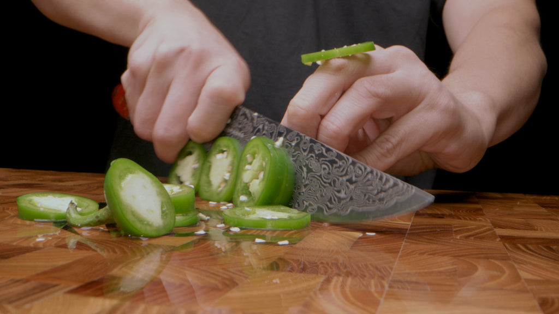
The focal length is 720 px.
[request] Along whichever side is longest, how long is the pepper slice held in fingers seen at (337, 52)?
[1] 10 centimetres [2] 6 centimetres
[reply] 2
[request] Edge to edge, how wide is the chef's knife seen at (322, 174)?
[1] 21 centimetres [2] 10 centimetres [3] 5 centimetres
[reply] 3
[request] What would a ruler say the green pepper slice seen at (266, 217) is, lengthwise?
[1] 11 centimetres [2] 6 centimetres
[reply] 2
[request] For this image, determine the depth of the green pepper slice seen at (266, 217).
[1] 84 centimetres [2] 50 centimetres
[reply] 2
